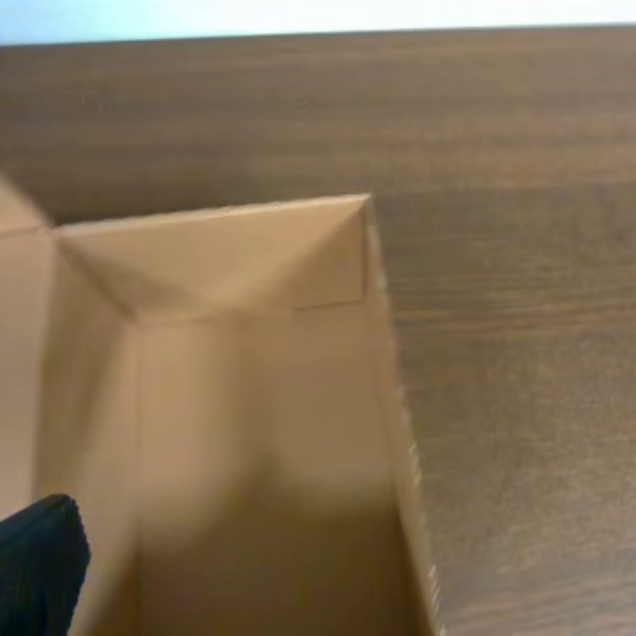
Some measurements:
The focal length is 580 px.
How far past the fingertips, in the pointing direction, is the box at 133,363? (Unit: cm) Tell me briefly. About 20cm along the axis.
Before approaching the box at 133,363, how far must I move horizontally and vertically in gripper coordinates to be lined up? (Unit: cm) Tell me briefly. Go 13cm to the left and 9cm down.
